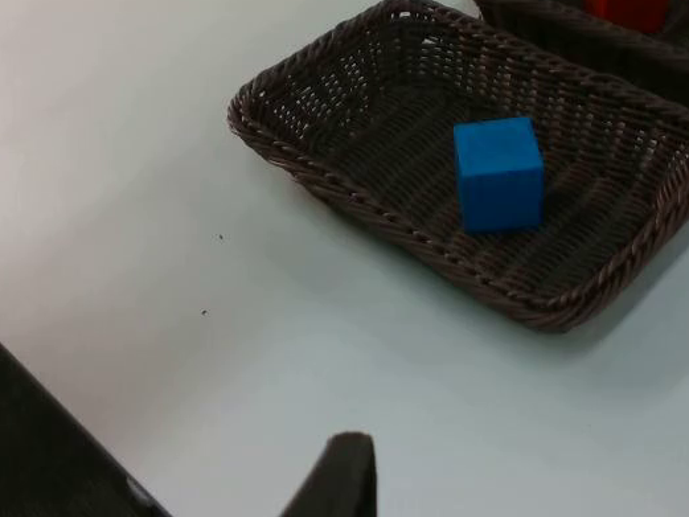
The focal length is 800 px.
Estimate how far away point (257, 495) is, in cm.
41.8
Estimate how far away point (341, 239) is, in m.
0.535
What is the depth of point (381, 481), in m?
0.418
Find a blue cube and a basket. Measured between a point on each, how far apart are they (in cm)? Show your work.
Blue cube: at (497, 155), depth ≈ 48.7 cm
Basket: at (356, 113), depth ≈ 59.9 cm
Gap across the image ≈ 10.4 cm
Depth gap = 59.9 - 48.7 = 11.2 cm
Straight-line distance = sqrt(gap across the image^2 + depth gap^2) = sqrt(10.4^2 + 11.2^2) = 15.3 cm
